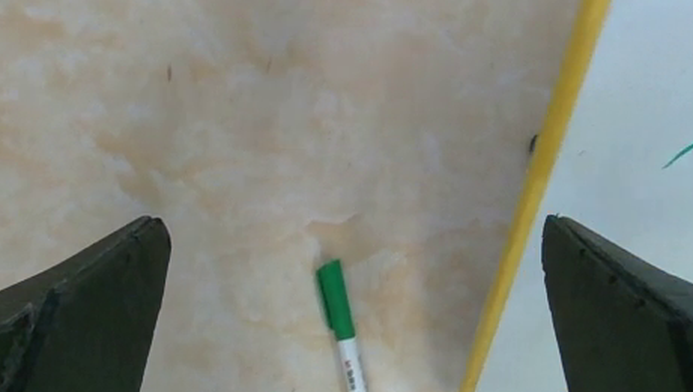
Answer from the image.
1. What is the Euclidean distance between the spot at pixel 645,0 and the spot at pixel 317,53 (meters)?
0.235 m
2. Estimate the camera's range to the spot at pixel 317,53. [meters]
0.378 m
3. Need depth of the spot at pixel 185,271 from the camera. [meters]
0.345 m
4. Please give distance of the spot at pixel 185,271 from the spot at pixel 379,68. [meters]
0.160 m
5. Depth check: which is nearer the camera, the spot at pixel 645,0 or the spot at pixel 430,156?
the spot at pixel 645,0
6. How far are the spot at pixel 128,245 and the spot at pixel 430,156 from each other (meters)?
0.271 m
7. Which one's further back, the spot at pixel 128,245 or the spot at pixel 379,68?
the spot at pixel 379,68
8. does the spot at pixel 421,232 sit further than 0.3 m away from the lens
yes
